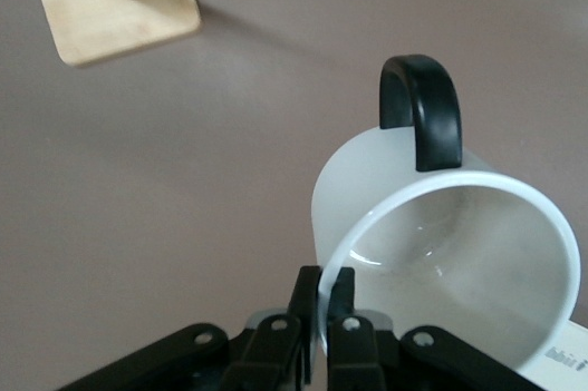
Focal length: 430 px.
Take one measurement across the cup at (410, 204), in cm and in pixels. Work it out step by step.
Actual size ≈ 10.8 cm
Endpoints: (313, 190), (570, 229)
Size in pixels = √((570 − 313)² + (229 − 190)²) = 260 px
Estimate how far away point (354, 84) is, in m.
0.500
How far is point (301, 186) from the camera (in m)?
0.500
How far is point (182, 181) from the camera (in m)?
0.494
